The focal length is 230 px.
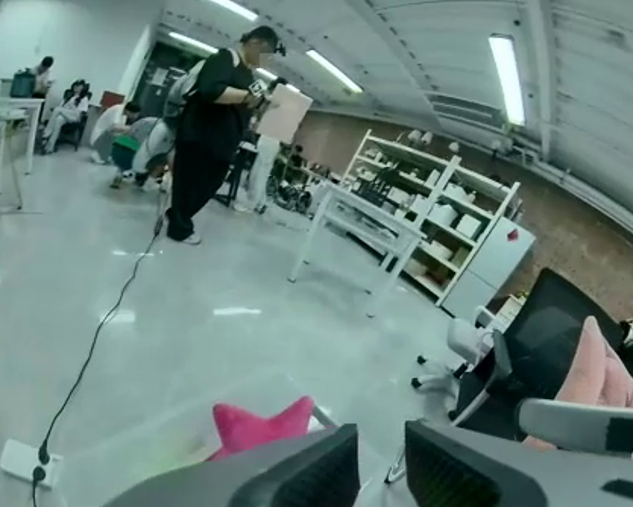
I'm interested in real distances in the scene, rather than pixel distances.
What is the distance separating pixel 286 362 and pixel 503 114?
141.73 inches

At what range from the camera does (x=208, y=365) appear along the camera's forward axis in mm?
859

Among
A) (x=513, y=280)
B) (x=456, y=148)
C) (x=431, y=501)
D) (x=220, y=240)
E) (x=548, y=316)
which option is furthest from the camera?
(x=456, y=148)

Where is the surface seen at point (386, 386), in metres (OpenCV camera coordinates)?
(0.357, 0.721, 1.063)

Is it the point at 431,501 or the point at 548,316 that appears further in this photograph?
the point at 548,316

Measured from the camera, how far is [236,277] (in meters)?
1.564

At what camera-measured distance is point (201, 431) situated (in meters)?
0.592

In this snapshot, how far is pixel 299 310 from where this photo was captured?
1478 mm

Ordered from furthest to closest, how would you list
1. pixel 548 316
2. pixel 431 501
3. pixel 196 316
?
pixel 196 316
pixel 548 316
pixel 431 501

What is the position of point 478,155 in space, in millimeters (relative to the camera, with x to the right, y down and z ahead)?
(2455, -1729, 3073)

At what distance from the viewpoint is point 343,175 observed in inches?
188.37

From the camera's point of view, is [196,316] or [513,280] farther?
[513,280]

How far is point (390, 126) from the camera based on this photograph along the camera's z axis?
14.058 ft

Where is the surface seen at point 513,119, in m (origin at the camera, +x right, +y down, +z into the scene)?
(1.988, -1.640, 1.845)

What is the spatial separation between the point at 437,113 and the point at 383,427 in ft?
13.899

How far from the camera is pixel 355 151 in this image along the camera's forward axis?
189.11 inches

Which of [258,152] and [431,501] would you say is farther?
[258,152]

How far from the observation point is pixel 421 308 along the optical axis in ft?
7.901

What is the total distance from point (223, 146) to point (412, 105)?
3676mm

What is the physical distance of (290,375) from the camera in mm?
952

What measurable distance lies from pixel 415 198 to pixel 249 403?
3403mm

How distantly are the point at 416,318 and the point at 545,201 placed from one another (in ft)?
8.521

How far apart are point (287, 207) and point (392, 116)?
9.153 feet
